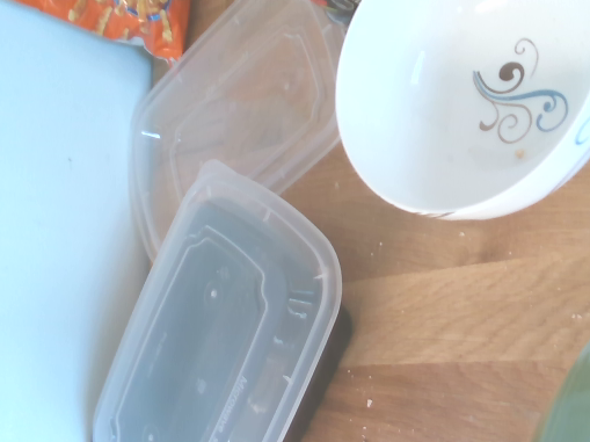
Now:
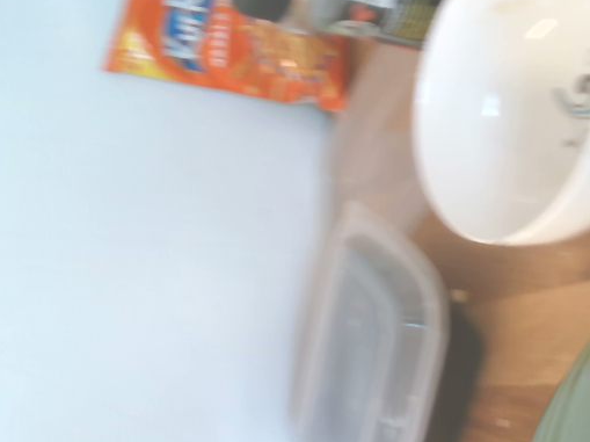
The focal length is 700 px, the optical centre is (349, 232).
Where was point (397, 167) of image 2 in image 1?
[252, 131]
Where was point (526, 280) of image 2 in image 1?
[414, 260]
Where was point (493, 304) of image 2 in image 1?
[369, 283]
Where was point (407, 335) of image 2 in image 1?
[291, 310]
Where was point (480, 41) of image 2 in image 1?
[413, 7]
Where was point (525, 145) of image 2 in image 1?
[439, 123]
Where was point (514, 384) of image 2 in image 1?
[388, 365]
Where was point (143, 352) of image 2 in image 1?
out of view
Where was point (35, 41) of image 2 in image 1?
out of view
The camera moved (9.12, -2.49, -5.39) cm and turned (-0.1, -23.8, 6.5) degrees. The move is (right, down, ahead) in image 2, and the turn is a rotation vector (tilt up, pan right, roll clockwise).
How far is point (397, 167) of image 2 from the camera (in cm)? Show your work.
Match in image 1: (252, 131)
Lens distortion: small
With the camera's turn undone = (252, 131) rotated by (0.1, 23.8, -6.5) degrees = (536, 122)
Parallax in x = 536 - 397 = 139 px
Pixels from centre = 536 - 349 = 187 px
Depth = (focal length · move right - pixels from centre · move ahead) / parallax = (700 · 9.12 - 187 · (-5.39)) / 139 = (6384 - (-1007.93)) / 139 = 7391.93 / 139 = 53.2 cm
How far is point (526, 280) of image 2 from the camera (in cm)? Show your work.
Match in image 1: (414, 260)
Lens distortion: small
With the camera's turn undone = (414, 260) rotated by (0.1, 23.8, -6.5) degrees = (741, 236)
Parallax in x = 741 - 526 = 215 px
Pixels from centre = 741 - 349 = 392 px
Depth = (focal length · move right - pixels from centre · move ahead) / parallax = (700 · 9.12 - 392 · (-5.39)) / 215 = (6384 - (-2112.88)) / 215 = 8496.88 / 215 = 39.5 cm
